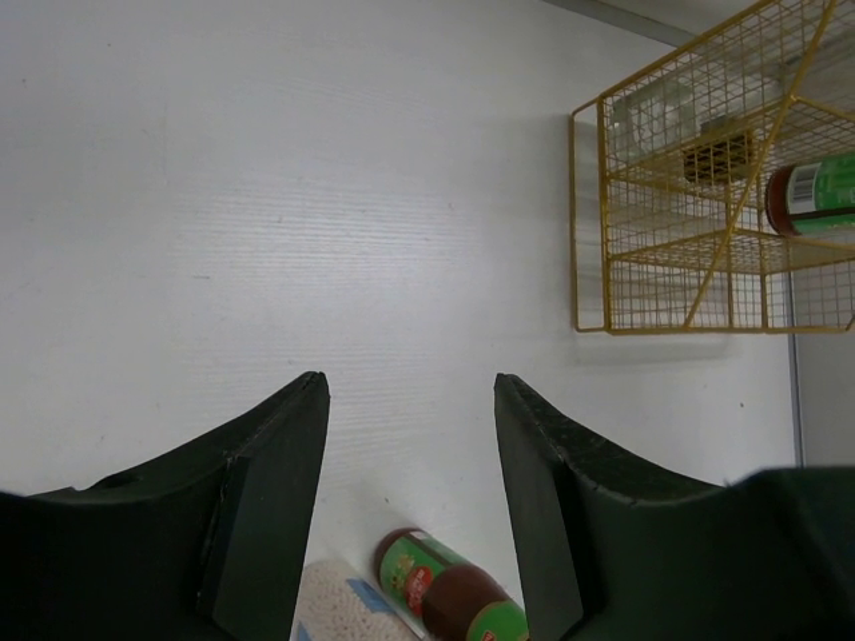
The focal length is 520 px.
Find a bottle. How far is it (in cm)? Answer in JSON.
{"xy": [808, 196], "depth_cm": 36.5}
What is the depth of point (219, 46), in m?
0.354
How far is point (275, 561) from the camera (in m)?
0.100
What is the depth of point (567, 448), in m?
0.088
